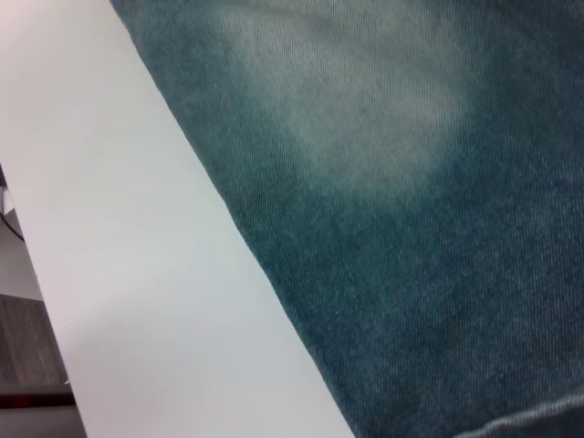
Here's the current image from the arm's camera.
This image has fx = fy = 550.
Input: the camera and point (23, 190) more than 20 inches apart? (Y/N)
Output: N
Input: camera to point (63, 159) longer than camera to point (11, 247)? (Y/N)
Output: N
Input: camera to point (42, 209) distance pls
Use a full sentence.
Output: The z-distance from the camera to point (42, 209) is 12.2 inches.
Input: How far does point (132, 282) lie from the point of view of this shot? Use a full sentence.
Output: From where the picture was taken, point (132, 282) is about 10.6 inches away.
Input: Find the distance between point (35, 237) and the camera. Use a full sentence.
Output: The range from the camera to point (35, 237) is 12.1 inches.
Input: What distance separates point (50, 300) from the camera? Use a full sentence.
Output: Along the camera's viewing axis, point (50, 300) is 11.4 inches out.
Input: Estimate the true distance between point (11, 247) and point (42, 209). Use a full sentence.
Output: Point (11, 247) and point (42, 209) sit about 20.1 inches from each other.
